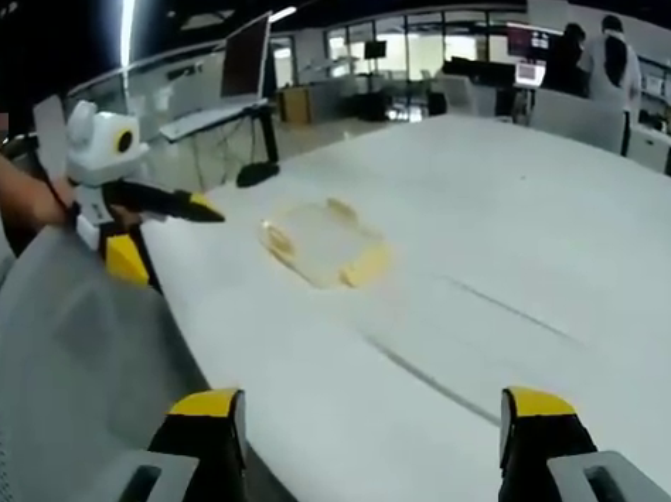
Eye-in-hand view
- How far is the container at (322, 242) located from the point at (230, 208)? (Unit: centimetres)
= 22.8
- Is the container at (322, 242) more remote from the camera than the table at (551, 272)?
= yes
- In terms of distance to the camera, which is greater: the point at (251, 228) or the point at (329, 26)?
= point at (329, 26)
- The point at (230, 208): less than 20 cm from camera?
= no
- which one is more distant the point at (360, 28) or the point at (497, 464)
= point at (360, 28)
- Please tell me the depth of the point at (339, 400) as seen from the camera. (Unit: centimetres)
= 20.4
